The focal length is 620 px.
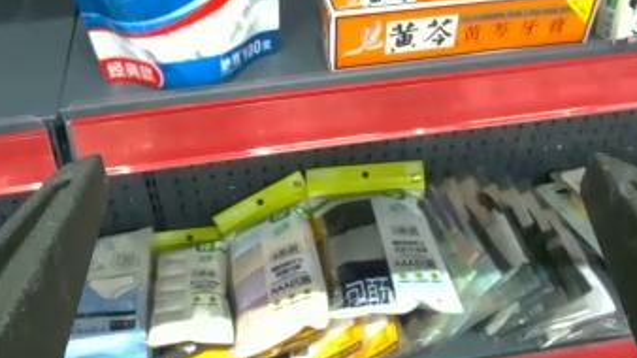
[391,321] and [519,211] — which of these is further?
[519,211]

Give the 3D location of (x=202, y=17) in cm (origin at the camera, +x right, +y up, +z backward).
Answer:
(-7.1, 9.9, -38.1)

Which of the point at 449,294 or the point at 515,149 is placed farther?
the point at 515,149

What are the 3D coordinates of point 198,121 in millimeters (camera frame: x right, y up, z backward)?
(-77, 37, -398)

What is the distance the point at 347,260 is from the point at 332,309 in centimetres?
6.5

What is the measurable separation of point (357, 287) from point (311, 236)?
0.10 meters

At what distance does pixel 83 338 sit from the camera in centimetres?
69.6

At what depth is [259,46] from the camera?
1.396 ft

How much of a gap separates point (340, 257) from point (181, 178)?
23.8 centimetres

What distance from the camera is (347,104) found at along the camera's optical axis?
0.42 meters

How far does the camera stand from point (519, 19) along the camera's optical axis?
1.406ft

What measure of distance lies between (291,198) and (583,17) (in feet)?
1.52

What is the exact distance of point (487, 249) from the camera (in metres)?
0.84

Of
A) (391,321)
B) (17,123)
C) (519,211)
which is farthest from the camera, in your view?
(519,211)

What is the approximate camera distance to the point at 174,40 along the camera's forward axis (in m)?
0.38

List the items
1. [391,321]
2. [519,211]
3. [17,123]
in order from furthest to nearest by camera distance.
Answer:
[519,211] > [391,321] > [17,123]

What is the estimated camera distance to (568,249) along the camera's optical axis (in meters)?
0.88

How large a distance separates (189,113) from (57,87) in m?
0.10

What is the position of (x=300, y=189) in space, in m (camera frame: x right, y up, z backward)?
(-0.024, -0.014, -0.828)

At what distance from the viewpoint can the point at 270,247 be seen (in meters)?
0.78

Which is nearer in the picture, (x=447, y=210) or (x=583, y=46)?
(x=583, y=46)

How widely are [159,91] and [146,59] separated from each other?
2.1 centimetres

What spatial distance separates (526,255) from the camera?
842 mm
